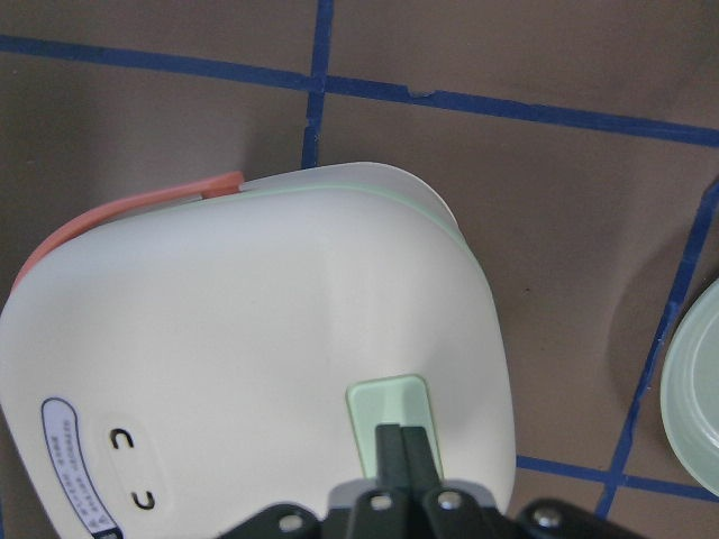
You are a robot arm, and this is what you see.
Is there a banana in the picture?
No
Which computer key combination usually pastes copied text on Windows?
Ctrl+V
Is it more than 30in from the camera to the spot at (x=255, y=131)? Reply YES or NO.
NO
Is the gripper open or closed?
It looks closed
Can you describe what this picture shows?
A black gripper is over a white rounded container with a pale green tab and an orange handle, on a brown surface marked with blue tape lines, with part of a round pale green object at the right.
